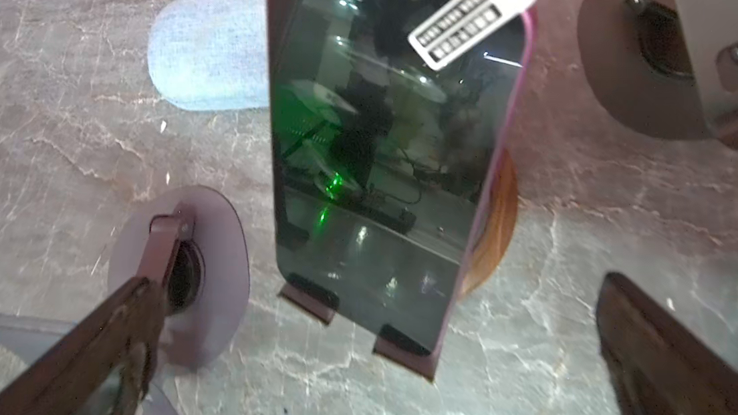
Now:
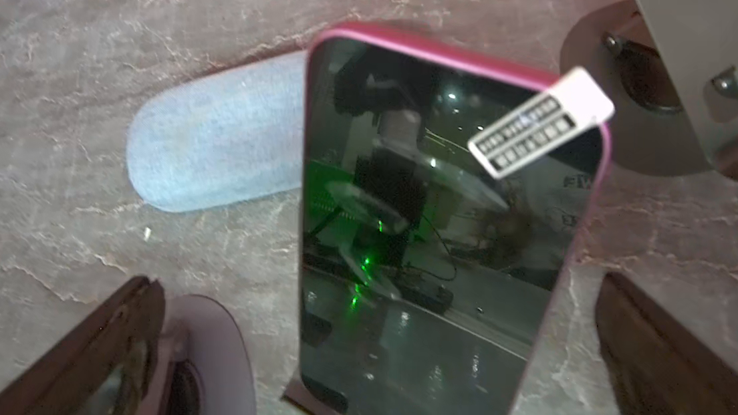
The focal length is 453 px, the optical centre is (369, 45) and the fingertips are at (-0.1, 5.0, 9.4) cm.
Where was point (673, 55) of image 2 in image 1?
[691, 18]
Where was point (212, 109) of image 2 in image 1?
[229, 18]
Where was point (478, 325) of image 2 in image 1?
[437, 243]
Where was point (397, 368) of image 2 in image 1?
[362, 272]
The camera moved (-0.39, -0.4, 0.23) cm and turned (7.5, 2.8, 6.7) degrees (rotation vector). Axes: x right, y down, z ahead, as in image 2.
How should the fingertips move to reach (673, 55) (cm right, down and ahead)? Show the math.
Match in image 1: (691, 18)
Lens distortion: small
Corrected for the turn = (691, 18) rotated by (-7.5, -2.8, -6.7) degrees = (656, 42)
Disparity in x = 656 - 673 = -17 px
Pixels from centre = 656 - 369 = 287 px
Depth = (focal length * move right - pixels from centre * move ahead) / disparity = (453 * (-0.39) - 287 * 0.23) / (-17) = (-176.67 - 66.01) / (-17) = -242.68 / (-17) = 14.3 cm
Right of the camera = (x - centre x) * depth / focal length = (673 - 369) * 14.3 / 453 = 9.6 cm
Down from the camera = (y - centre y) * depth / focal length = (55 - 45) * 14.3 / 453 = 0.3 cm
Offset = (right, down, depth) - fingertips = (9.6, 0.3, 14.3) - (-0.1, 5.0, 9.4) = (9.7, -4.7, 4.9) cm
If I closed now, would that point be between the fingertips? no
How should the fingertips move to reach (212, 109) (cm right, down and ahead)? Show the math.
Match in image 1: (229, 18)
Lens distortion: small, but non-square pixels can throw off triangulation
Depth by eye ≈ 23.1 cm
Right of the camera ≈ -8.0 cm
Down from the camera ≈ 3.1 cm
Offset = (right, down, depth) - fingertips = (-8.0, 3.1, 23.1) - (-0.1, 5.0, 9.4) = (-7.9, -1.9, 13.7) cm
If I closed now, would that point be between the fingertips? no
